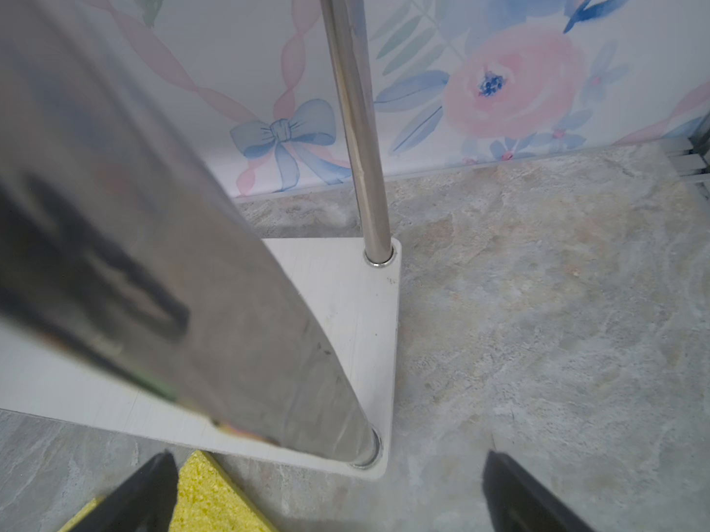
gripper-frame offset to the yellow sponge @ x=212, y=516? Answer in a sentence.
To touch the yellow sponge @ x=212, y=516, the robot must shift its gripper 11.0 centimetres left, 21.4 centimetres down and 11.0 centimetres forward.
